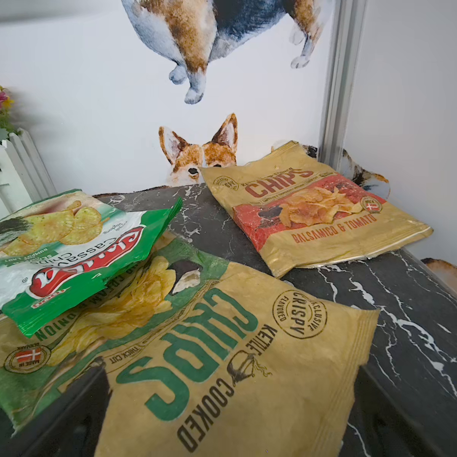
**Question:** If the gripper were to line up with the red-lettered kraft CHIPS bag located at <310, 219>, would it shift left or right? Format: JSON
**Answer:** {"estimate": "right"}

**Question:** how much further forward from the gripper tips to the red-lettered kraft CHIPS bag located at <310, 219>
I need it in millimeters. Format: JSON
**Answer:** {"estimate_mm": 245}

